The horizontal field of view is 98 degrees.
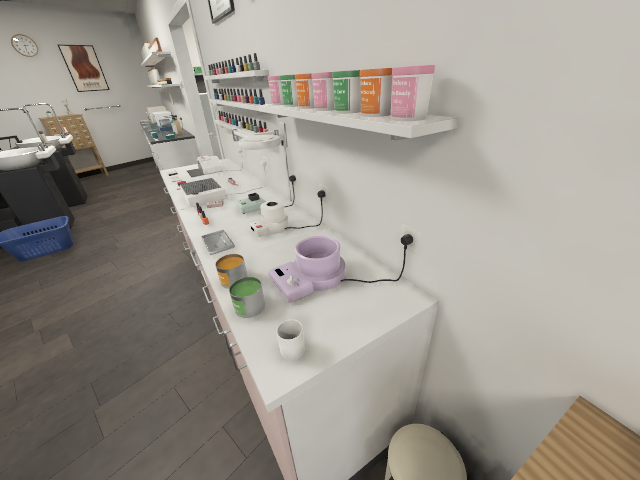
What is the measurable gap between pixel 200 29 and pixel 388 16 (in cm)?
209.1

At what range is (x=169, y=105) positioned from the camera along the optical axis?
5264mm

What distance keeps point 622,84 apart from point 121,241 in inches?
151.94

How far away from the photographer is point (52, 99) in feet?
16.106

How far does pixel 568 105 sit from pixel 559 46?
0.099 metres

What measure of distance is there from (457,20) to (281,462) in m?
1.387

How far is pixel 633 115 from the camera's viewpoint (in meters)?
0.433

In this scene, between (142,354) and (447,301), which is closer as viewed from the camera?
(447,301)

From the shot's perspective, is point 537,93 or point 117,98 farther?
point 117,98

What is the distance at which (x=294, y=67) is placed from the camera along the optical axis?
3.956 ft

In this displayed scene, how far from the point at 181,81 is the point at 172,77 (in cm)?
77.3

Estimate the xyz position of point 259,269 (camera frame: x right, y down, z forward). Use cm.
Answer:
(-23.7, 11.6, 109.8)

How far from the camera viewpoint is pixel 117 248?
9.956 feet

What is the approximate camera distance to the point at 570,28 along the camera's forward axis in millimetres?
462

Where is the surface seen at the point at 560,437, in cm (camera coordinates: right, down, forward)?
(47.8, 39.2, 55.6)

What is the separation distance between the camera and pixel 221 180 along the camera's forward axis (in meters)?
2.103

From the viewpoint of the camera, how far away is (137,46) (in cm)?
561.2

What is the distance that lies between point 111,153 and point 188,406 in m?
6.191

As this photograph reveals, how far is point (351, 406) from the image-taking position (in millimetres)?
876

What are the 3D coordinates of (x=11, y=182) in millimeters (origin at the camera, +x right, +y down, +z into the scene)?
(-3357, -626, 3048)

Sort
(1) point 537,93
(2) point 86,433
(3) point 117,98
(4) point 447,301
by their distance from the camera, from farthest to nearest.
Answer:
1. (3) point 117,98
2. (2) point 86,433
3. (4) point 447,301
4. (1) point 537,93

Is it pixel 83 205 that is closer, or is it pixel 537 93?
pixel 537 93

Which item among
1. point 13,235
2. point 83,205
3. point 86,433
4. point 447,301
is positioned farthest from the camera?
point 83,205
